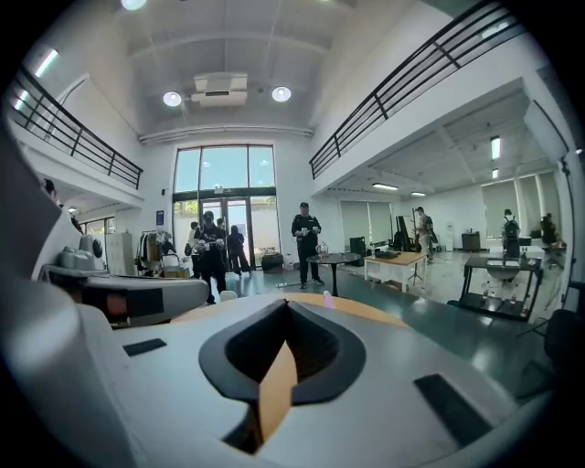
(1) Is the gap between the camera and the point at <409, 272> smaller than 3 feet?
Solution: No.
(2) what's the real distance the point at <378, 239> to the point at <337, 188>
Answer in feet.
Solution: 7.8 feet.
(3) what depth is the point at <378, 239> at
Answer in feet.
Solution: 14.4 feet.
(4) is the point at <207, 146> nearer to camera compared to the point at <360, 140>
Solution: No.
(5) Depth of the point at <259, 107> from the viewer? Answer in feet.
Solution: 9.9 feet.
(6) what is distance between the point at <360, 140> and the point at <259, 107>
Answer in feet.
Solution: 10.0 feet.
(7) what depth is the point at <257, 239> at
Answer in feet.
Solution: 11.6 feet.
